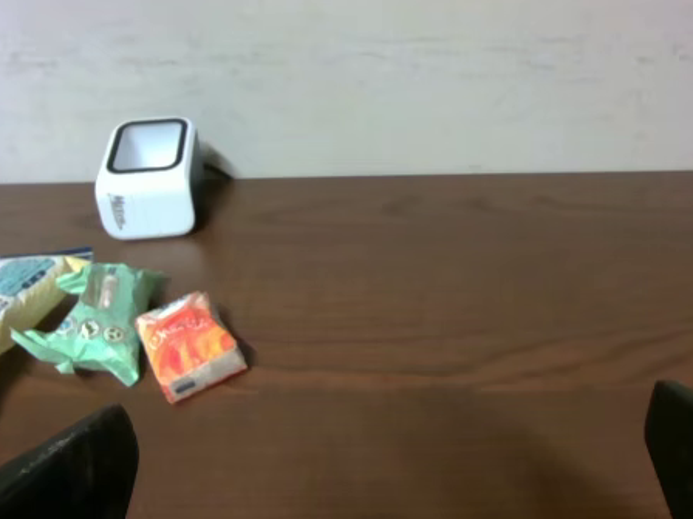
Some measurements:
How much farther the spot at column 187, row 107 is than the spot at column 71, row 258 from the camera: 17.0 cm.
From the spot at column 599, row 162 to the spot at column 234, row 425 it is 51.6 cm.
Ranking the spot at column 389, row 227 and the spot at column 234, row 425 by depth, the farther comes out as the spot at column 389, row 227.
From the viewpoint of this photo, the spot at column 613, row 99 is 54.7 cm away.
The camera is separated from the spot at column 209, row 397 by 32.2 cm.
The camera sees the spot at column 599, row 162 at a depth of 58.7 cm.
